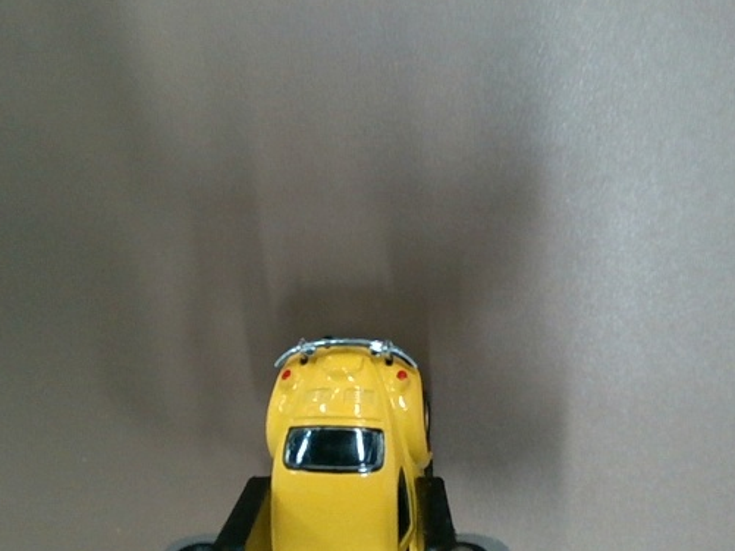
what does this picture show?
a yellow toy car sits between two dark gripper fingers over a plain greyish surface.
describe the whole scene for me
a shiny yellow toy car with a chrome bumper and dark rear window is at the bottom of the view, between the black fingers of a gripper. the rest is a plain grey-brown surface with soft shadows across it and a lighter patch on the right.
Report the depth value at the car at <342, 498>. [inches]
~5.4 inches.
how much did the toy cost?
can't tell from a photo
